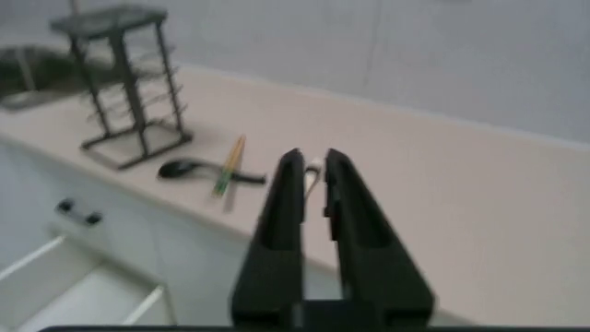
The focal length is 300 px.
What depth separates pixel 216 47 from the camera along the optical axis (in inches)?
37.85

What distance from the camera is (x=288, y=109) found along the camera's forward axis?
0.743 m

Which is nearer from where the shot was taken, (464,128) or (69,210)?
(69,210)

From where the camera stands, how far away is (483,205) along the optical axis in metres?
0.471

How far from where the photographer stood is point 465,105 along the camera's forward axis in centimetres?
76.1

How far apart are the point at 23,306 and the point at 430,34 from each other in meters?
1.132

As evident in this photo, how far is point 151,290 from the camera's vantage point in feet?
2.392

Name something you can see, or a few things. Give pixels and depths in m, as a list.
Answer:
- knife (313,172): 0.492 m
- rack (124,77): 0.426 m

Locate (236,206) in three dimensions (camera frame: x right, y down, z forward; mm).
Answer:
(-76, 53, 413)

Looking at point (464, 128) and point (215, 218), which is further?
point (464, 128)

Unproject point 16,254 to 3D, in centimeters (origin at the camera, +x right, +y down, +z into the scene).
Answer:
(-84.7, 26.4, 91.5)

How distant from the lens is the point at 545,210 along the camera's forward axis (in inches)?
18.63

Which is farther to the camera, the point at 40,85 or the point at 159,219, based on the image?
the point at 40,85

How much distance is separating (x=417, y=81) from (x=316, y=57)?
28.2 cm

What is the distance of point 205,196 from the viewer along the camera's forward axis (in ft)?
1.393

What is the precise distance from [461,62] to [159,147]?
713 mm

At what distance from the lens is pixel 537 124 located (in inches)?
28.37

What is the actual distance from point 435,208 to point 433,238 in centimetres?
6.9
